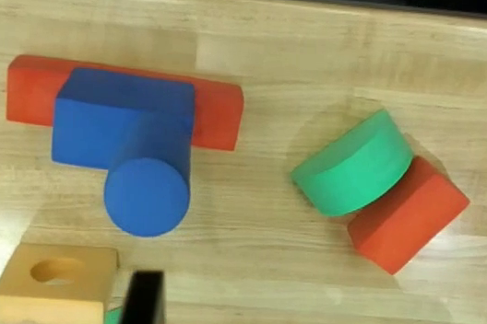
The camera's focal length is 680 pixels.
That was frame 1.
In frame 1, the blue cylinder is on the left.
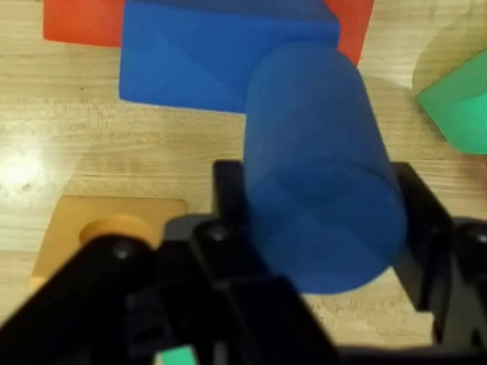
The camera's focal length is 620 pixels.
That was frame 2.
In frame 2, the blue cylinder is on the right.
